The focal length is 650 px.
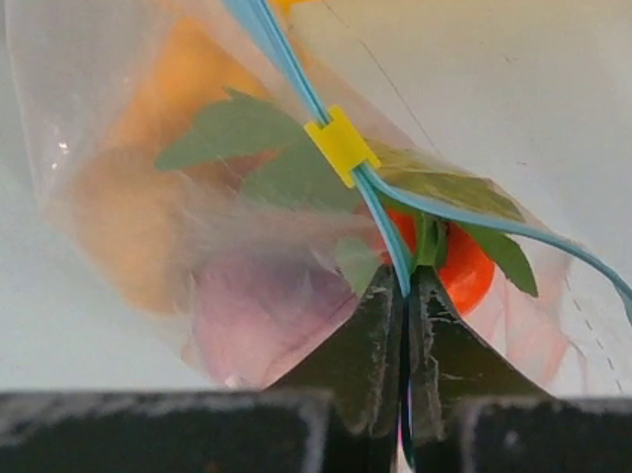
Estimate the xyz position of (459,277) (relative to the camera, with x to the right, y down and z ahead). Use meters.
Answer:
(0.033, 0.010, 0.148)

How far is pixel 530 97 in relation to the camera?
37.1 cm

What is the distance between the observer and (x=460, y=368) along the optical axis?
8.6 centimetres

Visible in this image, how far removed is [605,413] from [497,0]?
37.7 cm

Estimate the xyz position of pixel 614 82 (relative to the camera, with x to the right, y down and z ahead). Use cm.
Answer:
(18.5, -9.6, 37.4)

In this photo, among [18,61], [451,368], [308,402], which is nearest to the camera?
[308,402]

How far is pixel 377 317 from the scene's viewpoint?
0.109 m

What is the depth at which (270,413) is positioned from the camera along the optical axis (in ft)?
0.115

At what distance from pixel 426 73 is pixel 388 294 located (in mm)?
269

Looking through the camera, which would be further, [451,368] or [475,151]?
[475,151]

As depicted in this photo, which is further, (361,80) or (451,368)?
(361,80)

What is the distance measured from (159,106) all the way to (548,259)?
0.235 meters

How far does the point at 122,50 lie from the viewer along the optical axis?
13.73 inches

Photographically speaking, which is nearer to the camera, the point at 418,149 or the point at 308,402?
the point at 308,402

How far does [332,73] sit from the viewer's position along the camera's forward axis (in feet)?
1.182

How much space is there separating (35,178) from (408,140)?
7.68 inches

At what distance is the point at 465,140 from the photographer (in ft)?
1.215

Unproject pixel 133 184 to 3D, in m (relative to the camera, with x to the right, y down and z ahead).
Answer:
(-0.089, -0.027, 0.341)

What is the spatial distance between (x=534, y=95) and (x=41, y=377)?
1.016 ft

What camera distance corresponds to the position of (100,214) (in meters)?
0.347

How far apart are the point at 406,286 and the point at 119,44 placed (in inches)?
10.76

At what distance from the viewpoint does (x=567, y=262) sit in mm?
380

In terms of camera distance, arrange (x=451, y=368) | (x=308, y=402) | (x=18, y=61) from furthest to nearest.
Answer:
(x=18, y=61) > (x=451, y=368) > (x=308, y=402)
